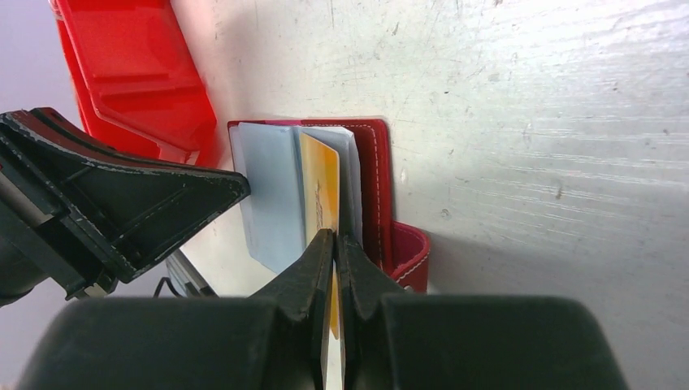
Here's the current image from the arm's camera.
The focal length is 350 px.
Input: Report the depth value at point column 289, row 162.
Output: About 18.5 cm.
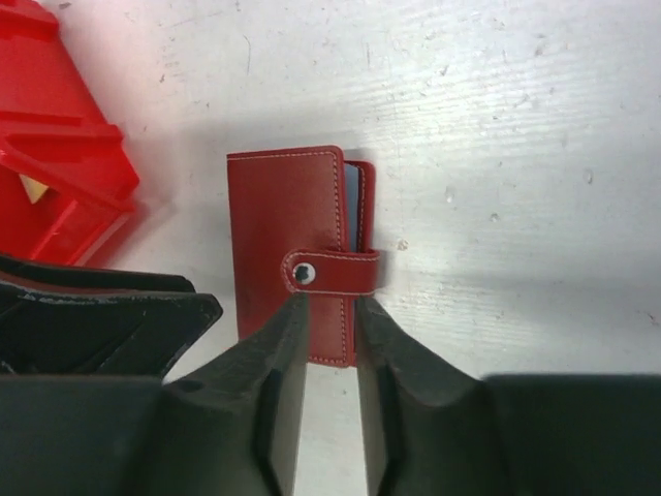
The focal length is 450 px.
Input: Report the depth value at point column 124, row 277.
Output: About 21.9 cm.
